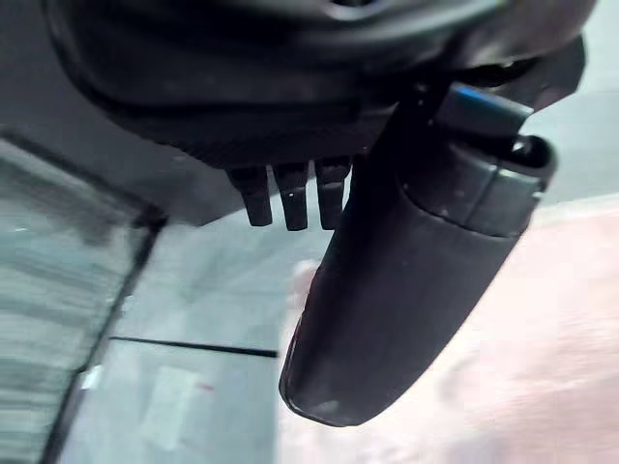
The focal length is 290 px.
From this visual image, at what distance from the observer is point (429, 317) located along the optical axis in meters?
0.061

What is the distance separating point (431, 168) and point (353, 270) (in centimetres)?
2.5

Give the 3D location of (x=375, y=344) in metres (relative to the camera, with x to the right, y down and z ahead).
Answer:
(0.012, 0.022, 0.066)

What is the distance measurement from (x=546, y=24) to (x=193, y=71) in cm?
5.6

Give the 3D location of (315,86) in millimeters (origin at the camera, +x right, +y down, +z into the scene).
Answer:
(-1, -28, 51)

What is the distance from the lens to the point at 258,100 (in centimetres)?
5.3

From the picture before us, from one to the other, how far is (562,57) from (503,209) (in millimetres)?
31

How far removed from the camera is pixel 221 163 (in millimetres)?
78

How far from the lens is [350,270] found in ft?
0.202

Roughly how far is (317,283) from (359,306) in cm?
1.4

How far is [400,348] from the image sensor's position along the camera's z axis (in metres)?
0.066

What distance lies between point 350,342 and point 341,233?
0.083 feet

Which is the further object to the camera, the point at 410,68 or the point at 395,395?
the point at 395,395

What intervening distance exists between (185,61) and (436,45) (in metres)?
0.038

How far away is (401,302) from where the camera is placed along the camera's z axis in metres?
0.060

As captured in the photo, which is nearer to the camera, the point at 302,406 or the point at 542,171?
the point at 542,171

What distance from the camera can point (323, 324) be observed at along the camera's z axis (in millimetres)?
70

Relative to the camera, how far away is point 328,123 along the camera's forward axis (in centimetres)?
6.2

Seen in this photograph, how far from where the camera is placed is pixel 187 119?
57mm

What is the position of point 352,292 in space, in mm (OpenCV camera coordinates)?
(6, 10, 62)
